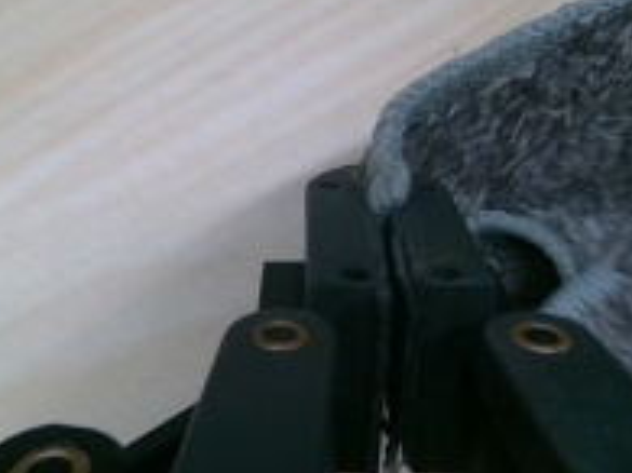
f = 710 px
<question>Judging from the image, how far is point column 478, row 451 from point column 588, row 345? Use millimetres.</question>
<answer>Looks like 18 millimetres.</answer>
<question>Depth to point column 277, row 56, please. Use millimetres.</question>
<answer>About 175 millimetres from the camera.</answer>
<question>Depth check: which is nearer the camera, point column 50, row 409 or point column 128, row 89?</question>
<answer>Looks like point column 50, row 409.</answer>
